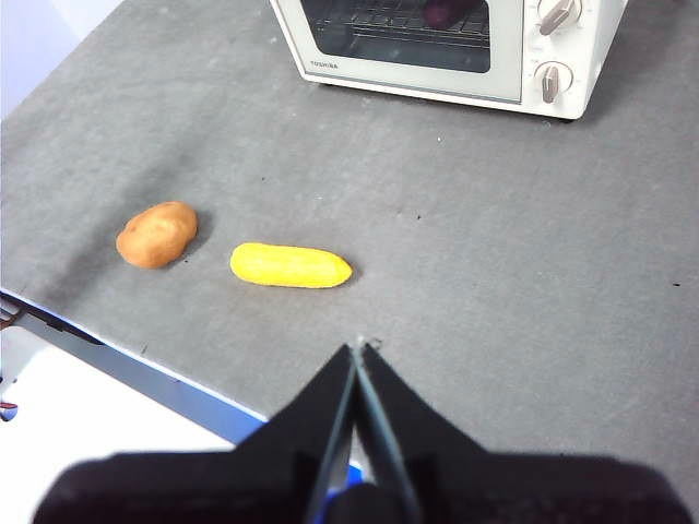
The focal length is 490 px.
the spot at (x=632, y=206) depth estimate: 48.2 cm
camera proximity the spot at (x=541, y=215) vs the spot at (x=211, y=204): the spot at (x=541, y=215)
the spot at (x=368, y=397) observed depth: 10.0 cm
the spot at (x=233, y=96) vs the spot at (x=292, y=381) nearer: the spot at (x=292, y=381)
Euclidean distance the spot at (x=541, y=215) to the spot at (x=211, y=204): 39.1 cm
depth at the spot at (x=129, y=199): 66.1 cm
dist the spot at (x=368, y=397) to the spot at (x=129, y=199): 65.0 cm
